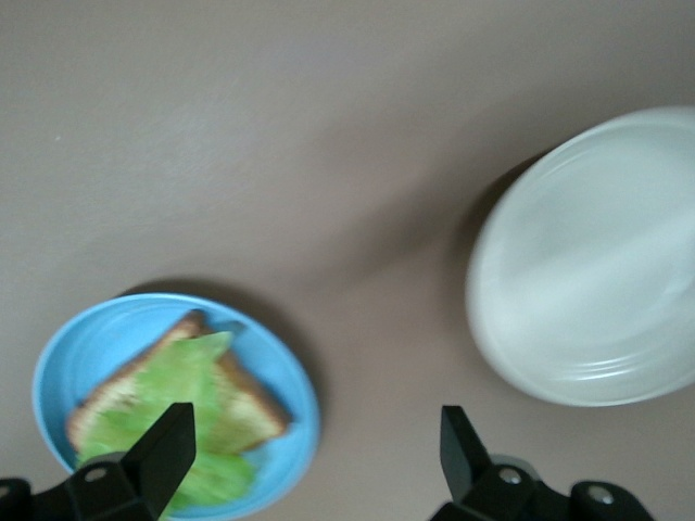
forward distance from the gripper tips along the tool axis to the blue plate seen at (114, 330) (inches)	5
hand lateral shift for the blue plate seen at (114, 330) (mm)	153 left
